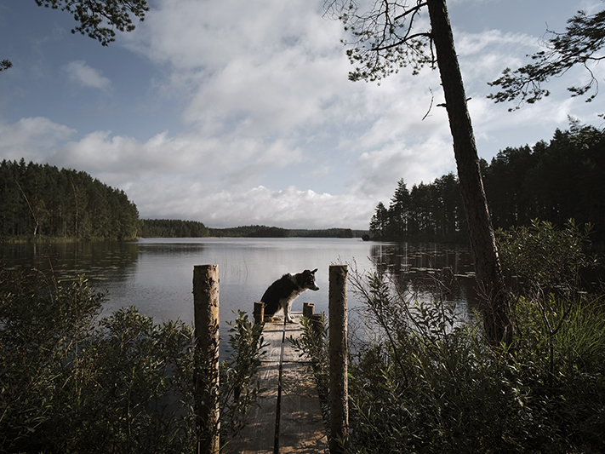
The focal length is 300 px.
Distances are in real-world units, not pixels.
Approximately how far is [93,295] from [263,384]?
2659mm

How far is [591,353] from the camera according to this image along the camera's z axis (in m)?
3.40

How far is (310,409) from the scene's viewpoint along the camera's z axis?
12.4 ft

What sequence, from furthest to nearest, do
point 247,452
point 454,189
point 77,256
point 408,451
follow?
point 454,189 > point 77,256 > point 247,452 > point 408,451

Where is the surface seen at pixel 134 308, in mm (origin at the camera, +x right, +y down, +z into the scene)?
(-2562, 1245, 4505)

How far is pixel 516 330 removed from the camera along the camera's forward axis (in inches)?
157

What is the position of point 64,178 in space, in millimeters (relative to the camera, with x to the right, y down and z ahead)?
(-51476, -10424, 63838)

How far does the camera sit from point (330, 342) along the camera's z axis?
307cm

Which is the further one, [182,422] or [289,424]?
[289,424]

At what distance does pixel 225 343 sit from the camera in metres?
7.97

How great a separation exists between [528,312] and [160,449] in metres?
5.55

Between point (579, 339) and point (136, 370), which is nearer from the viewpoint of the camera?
point (136, 370)

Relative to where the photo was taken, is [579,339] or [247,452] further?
[579,339]

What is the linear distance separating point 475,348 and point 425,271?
18.3 meters

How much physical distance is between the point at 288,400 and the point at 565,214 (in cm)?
4025

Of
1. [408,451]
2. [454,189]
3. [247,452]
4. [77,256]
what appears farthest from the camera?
[454,189]

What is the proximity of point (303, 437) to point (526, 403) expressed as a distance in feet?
6.96

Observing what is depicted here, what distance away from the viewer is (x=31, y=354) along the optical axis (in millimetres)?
3112

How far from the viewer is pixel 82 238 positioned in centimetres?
6450

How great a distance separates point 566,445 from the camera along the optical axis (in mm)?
2241

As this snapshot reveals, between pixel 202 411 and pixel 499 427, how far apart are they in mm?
2296

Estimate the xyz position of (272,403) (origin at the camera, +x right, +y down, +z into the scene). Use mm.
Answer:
(-384, 2268, 3833)

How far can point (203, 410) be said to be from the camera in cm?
245
